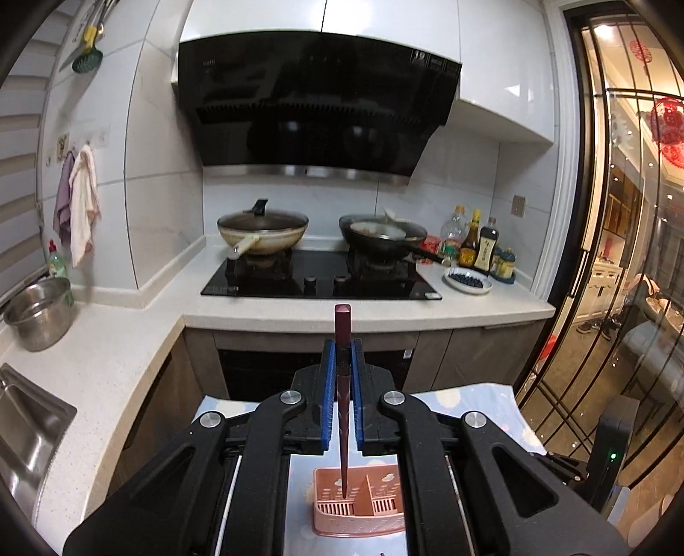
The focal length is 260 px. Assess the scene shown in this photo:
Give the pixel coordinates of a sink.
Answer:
(25,427)

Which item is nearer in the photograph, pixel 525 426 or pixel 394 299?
pixel 525 426

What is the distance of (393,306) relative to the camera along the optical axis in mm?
762

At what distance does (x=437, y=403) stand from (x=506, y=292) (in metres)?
0.671

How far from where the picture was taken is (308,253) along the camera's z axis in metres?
1.090

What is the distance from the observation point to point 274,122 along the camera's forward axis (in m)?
0.809

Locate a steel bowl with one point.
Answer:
[38,312]

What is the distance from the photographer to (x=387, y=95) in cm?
66.1

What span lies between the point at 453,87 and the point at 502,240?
817 mm

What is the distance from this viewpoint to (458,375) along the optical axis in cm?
86.6

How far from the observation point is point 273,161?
0.952 metres

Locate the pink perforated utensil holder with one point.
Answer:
(363,513)

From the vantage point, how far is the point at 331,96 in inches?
25.94

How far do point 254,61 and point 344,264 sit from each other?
0.795 m

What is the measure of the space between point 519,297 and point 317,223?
925 millimetres

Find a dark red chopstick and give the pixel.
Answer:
(343, 384)

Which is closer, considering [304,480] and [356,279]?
[304,480]

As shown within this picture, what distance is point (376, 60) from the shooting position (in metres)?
0.574

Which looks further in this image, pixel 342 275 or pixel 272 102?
pixel 342 275

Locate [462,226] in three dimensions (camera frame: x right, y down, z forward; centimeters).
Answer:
(57.2, -24.6, 115.0)

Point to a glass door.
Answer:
(620, 256)

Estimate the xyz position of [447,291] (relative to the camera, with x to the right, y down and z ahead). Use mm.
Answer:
(373, 50, 882)
